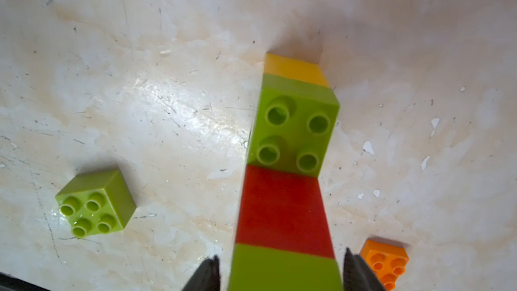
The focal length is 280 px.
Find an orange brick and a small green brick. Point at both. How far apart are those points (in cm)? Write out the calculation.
Orange brick: pixel (385, 257), depth ≈ 20.6 cm
Small green brick: pixel (97, 203), depth ≈ 16.7 cm
Difference across the image ≈ 19.4 cm
Depth difference = 20.6 - 16.7 = 3.9 cm
Total distance = √(difference across the image² + depth difference²) = √(19.4² + 3.9²) = 19.8 cm
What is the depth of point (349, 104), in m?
0.171
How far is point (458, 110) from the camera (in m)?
0.174
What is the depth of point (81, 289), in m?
0.227
